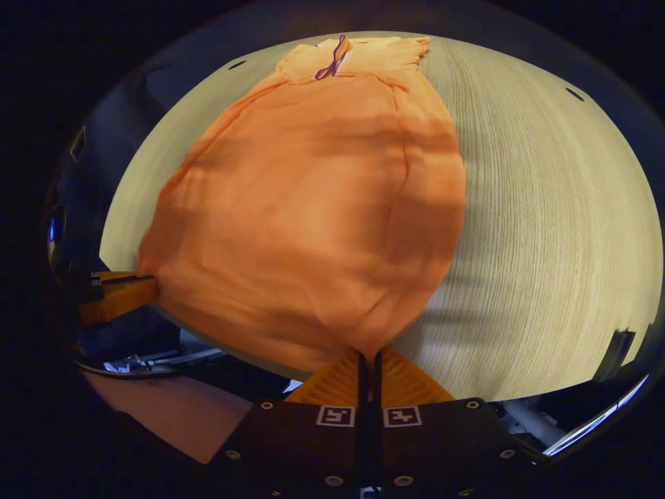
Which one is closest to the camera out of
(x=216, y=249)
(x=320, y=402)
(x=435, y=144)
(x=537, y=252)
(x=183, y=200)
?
(x=320, y=402)

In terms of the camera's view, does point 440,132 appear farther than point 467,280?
Yes

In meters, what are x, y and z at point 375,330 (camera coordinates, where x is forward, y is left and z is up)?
(0.130, -0.026, -0.059)

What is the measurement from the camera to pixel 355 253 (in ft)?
0.483

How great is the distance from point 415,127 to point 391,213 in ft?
0.327

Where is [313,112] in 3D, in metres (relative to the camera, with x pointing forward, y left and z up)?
(0.193, 0.026, 0.162)

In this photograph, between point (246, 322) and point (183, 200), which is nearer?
point (246, 322)

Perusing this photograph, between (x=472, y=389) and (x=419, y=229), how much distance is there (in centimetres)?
14.3

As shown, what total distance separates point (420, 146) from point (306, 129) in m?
0.109

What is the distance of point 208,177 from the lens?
20.8 cm

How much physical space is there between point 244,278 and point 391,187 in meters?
0.137

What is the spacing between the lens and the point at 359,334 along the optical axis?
13.2 cm

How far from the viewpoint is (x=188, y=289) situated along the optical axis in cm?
18.4

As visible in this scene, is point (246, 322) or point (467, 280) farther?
point (246, 322)

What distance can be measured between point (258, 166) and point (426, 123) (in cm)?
16.1

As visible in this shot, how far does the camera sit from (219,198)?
0.195 meters

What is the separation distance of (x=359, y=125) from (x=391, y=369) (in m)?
0.214

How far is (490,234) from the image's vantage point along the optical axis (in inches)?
5.12

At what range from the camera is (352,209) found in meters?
0.155

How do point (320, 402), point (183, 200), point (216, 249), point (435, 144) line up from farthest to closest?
point (183, 200) → point (216, 249) → point (435, 144) → point (320, 402)

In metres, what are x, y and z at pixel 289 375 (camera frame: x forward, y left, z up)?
(0.149, 0.038, -0.113)

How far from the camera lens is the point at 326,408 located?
6.5 centimetres

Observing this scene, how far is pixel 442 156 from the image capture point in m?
0.146
